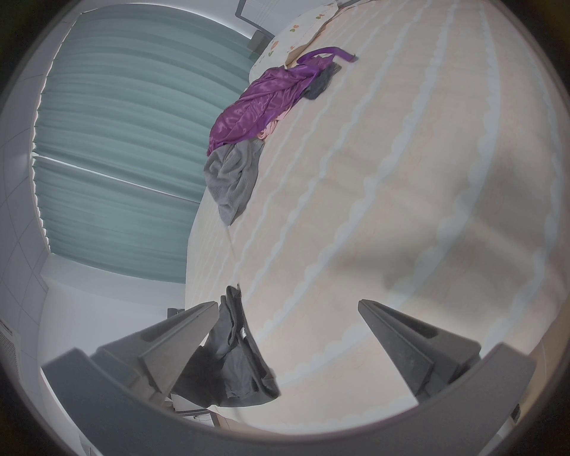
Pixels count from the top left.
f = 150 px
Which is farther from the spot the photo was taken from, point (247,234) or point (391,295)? point (247,234)
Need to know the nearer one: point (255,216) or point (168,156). point (255,216)
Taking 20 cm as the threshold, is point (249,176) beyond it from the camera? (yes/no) Yes
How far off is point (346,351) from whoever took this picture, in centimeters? 11.1
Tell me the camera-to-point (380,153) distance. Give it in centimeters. 13.0
